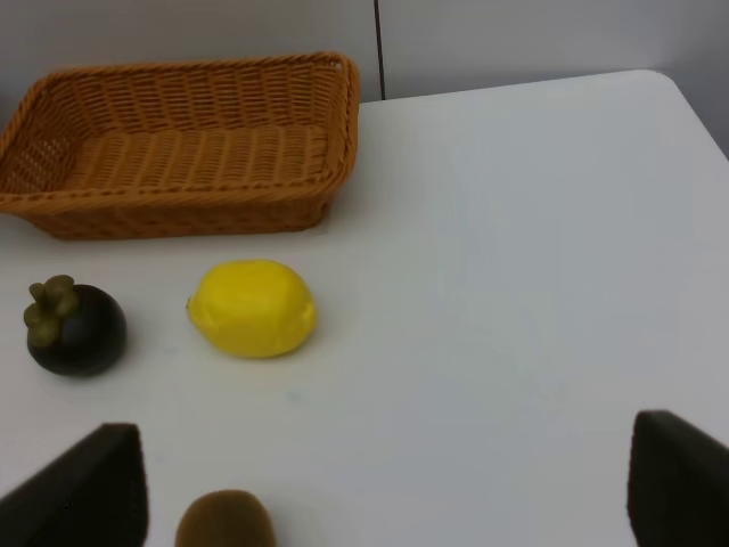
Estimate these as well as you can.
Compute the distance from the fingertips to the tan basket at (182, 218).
The tan basket is 43.4 centimeters away.
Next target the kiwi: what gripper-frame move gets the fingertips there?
Move 7.1 centimeters to the left, 17.0 centimeters down and 17.5 centimeters forward.
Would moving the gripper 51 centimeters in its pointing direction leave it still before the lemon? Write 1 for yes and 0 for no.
0
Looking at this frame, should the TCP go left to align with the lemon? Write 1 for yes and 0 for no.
1
